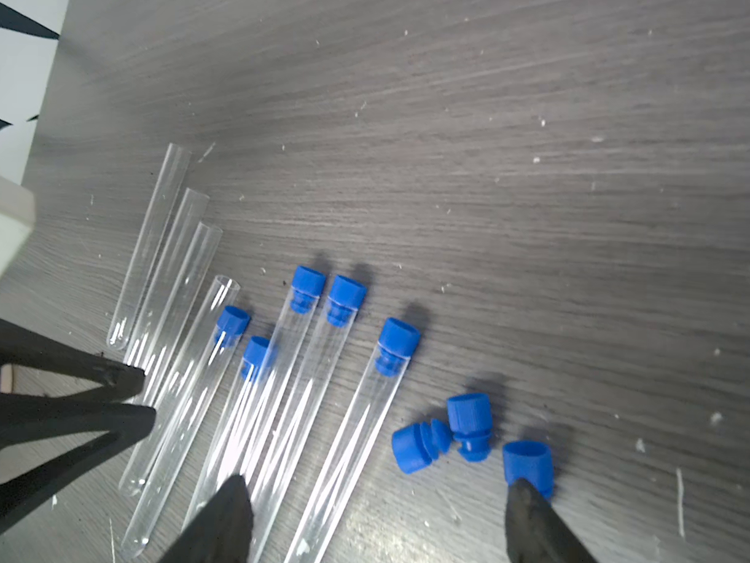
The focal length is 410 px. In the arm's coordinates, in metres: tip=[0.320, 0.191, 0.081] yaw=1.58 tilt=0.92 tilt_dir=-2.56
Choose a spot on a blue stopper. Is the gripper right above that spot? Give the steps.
Blue stopper: at (527, 454)
Spot straight below the gripper: (497, 457)
Offset right in the image ~ 0.012 m
Offset up in the image ~ 0.003 m
Image right, in the arm's axes = (cos(yaw), sin(yaw)) = (cos(1.58), sin(1.58)) = (-0.009, 1.000)
Image up, in the arm's axes = (-sin(yaw), cos(yaw)) = (-1.000, -0.009)
Move = offset right * image right + offset up * image up = 0.012 * (-0.009, 1.000) + 0.003 * (-1.000, -0.009) = (-0.003, 0.012) m
Target = tip + move = (0.320, 0.191) + (-0.003, 0.012) = (0.317, 0.203) m
Length of the move = sqrt((-0.003)**2 + 0.012**2) = 0.012 m
Lined up (within 0.02 m)? 0.012 < 0.02, so yes
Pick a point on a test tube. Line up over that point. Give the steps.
Test tube: at (380, 380)
Spot straight below the gripper: (497, 457)
Offset right in the image ~ -0.055 m
Offset up in the image ~ 0.025 m
Image right, in the arm's axes = (cos(yaw), sin(yaw)) = (cos(1.58), sin(1.58)) = (-0.009, 1.000)
Image up, in the arm's axes = (-sin(yaw), cos(yaw)) = (-1.000, -0.009)
Move = offset right * image right + offset up * image up = -0.055 * (-0.009, 1.000) + 0.025 * (-1.000, -0.009) = (-0.025, -0.055) m
Target = tip + move = (0.320, 0.191) + (-0.025, -0.055) = (0.295, 0.136) m
Length of the move = sqrt((-0.025)**2 + (-0.055)**2) = 0.060 m
Lined up to begin with (within 0.02 m)? 0.060 >= 0.02, so no
